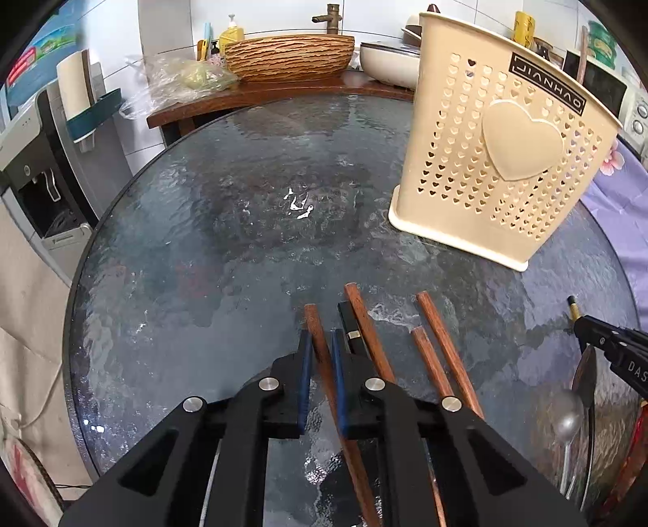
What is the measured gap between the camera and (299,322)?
141 millimetres

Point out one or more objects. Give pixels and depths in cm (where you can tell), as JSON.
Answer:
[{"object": "plastic bag", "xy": [177, 81]}, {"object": "metal spoon", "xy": [567, 422]}, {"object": "cream perforated utensil holder", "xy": [498, 161], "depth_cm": 11.1}, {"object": "wooden bowl", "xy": [290, 55]}, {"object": "black chopstick", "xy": [349, 328], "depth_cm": 13.2}, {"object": "round glass table", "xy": [227, 251]}]

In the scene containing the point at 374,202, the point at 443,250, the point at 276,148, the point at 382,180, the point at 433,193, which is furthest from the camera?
the point at 276,148

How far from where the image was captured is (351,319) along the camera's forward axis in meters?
0.136

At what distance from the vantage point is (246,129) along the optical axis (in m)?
0.312

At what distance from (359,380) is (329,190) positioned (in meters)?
0.176

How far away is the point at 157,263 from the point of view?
0.164 m

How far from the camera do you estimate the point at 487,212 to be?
0.468 ft

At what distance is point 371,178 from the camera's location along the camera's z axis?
0.230m

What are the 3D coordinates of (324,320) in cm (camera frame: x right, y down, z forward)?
(0.0, 2.7, 14.2)

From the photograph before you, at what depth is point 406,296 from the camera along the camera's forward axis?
0.497ft

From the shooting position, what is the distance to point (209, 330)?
5.30 inches

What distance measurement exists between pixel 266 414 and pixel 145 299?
0.454 ft

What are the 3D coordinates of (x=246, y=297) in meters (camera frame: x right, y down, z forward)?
(-0.048, 0.015, 0.149)

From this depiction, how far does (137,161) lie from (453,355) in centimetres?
94.2

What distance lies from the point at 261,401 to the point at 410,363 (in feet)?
0.297

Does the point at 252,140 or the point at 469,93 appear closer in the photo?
the point at 469,93

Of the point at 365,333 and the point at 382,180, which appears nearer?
the point at 365,333
